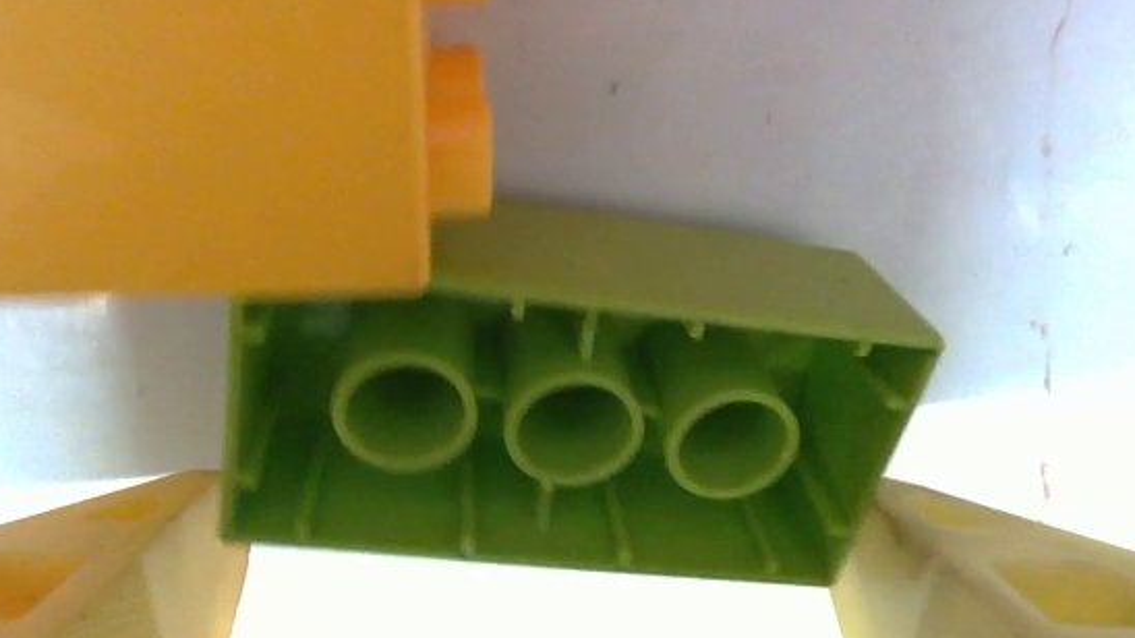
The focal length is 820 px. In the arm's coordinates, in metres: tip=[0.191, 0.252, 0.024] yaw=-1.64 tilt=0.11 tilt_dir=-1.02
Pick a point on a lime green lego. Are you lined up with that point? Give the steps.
Lime green lego: at (609, 390)
Spot straight below the gripper: (538, 514)
Gap right in the image ~ 0.007 m
Gap up in the image ~ 0.021 m
Image right, in the arm's axes = (cos(yaw), sin(yaw)) = (cos(-1.64), sin(-1.64)) = (-0.069, -0.998)
Image up, in the arm's axes = (-sin(yaw), cos(yaw)) = (0.998, -0.069)
Move = gap right * image right + gap up * image up = 0.007 * (-0.069, -0.998) + 0.021 * (0.998, -0.069) = (0.020, -0.008) m
New position = tip + move = (0.191, 0.252) + (0.020, -0.008) = (0.211, 0.244) m
Distance to move = sqrt(0.020**2 + (-0.008)**2) = 0.022 m
Lined up (within 0.02 m)? 0.022 >= 0.02, so no
